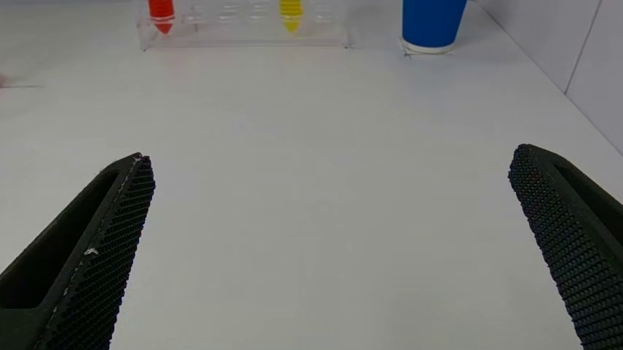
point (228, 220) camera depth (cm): 30.9
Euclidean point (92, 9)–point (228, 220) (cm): 48.2
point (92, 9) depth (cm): 63.7
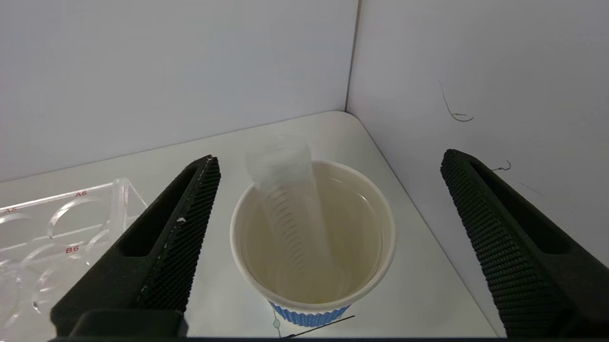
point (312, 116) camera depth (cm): 33.1
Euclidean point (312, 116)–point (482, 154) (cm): 19.0
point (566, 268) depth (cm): 7.3
